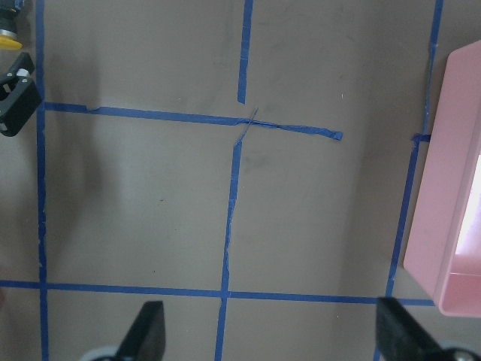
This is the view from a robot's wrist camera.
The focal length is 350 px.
<question>How far are the fingers' ends from the yellow cap? Answer in a sentence.</question>
<answer>It measures 16 inches.</answer>
